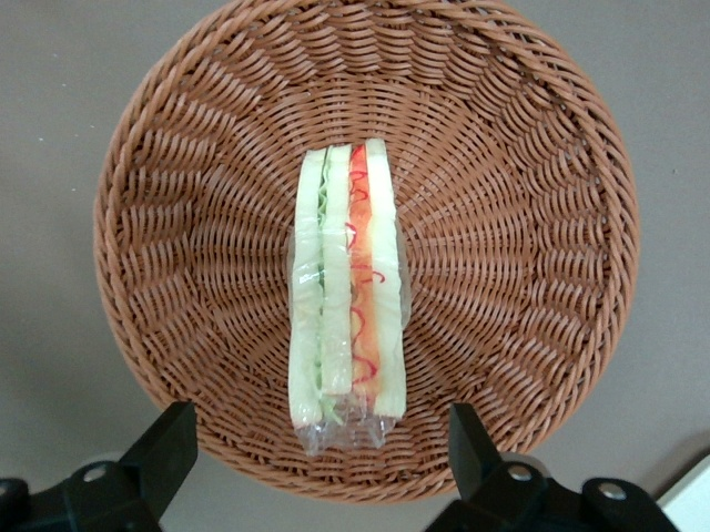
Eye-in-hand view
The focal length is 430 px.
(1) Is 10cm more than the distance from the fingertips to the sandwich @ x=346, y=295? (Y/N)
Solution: Y
